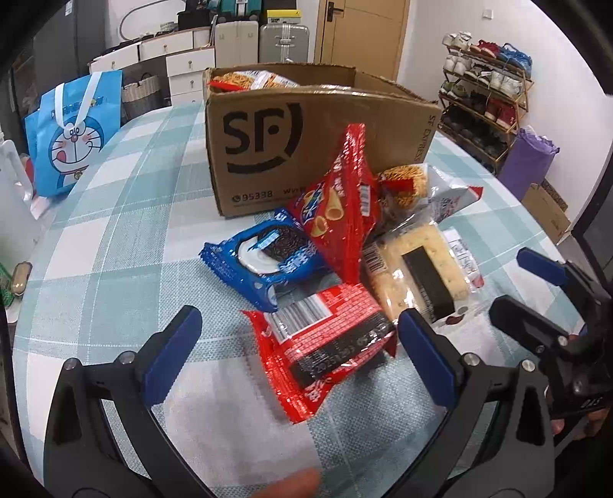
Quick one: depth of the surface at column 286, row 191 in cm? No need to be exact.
approx. 26 centimetres
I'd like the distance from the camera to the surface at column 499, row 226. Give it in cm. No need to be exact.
approx. 30 centimetres
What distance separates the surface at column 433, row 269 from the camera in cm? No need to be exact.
approx. 17 centimetres
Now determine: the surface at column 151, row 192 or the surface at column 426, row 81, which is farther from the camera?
the surface at column 426, row 81
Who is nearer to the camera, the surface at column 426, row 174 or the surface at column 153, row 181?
the surface at column 426, row 174
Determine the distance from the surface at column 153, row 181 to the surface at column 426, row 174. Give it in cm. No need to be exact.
approx. 37 centimetres
